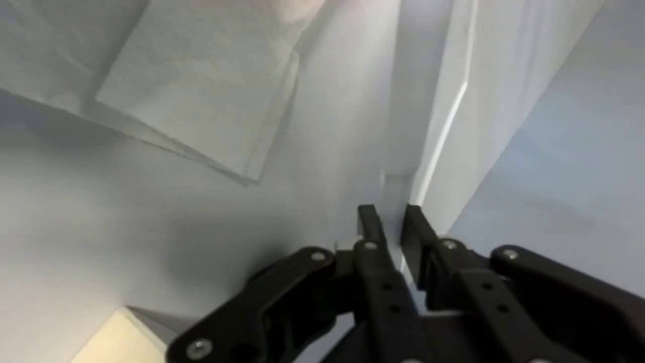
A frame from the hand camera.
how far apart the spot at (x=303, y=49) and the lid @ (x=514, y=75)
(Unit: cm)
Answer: I'd say 56.7 centimeters.
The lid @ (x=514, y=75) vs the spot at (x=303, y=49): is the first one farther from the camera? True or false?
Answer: True
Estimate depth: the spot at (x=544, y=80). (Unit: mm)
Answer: It's about 866 millimeters away.
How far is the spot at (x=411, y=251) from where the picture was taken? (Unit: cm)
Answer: Approximately 15.0 centimeters.
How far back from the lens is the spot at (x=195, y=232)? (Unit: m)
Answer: Close to 0.195 meters.
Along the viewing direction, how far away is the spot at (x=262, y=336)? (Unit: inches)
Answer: That's 3.5 inches.
